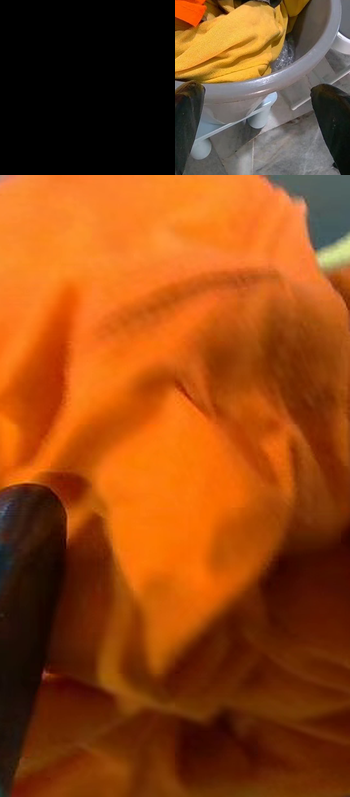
<question>Is it the spot at pixel <339, 166> or the grey basin @ <286, 81> that's closer to the camera?</question>
<answer>That would be the spot at pixel <339, 166>.</answer>
<question>Which of these is closer to the viewer: the spot at pixel <204, 7> or the spot at pixel <283, 171>?</question>
<answer>It's the spot at pixel <204, 7>.</answer>
<question>Give me the range from the camera to the spot at pixel <282, 114>. I need it in cm.</question>
<answer>That's 76.6 cm.</answer>
<question>please estimate depth for the spot at pixel <268, 154>
I need it in cm.</question>
<answer>Estimated at 68.8 cm.</answer>
<question>What's the distance between the grey basin @ <286, 81> and the spot at pixel <282, 114>, in cm?</question>
<answer>Roughly 63.3 cm in a straight line.</answer>
<question>How far into the scene is the spot at pixel <329, 118>, counting from the camera, in cm?</question>
<answer>Approximately 8.6 cm.</answer>
<question>I need to know if the spot at pixel <207, 75> is closer than 30 cm to the camera.</question>
<answer>yes</answer>
